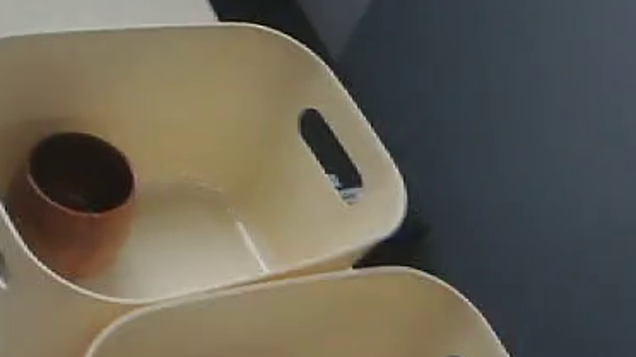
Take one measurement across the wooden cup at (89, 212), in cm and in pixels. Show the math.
Real size ≈ 7.4 cm
Edges: (23, 168), (126, 237)
Size in the image = √((126 - 23)² + (237 - 168)²) = 124 px
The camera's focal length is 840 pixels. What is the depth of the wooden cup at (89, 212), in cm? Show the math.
Depth = focal length × real size / size in the image = 840 × 7.4 / 124 = 50.1 cm
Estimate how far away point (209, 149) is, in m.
0.61
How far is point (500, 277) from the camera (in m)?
0.94
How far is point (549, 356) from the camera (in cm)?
89.0
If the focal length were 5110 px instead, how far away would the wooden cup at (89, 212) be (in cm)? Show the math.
Depth = focal length × real size / size in the image = 5110 × 7.4 / 124 = 305.0 cm
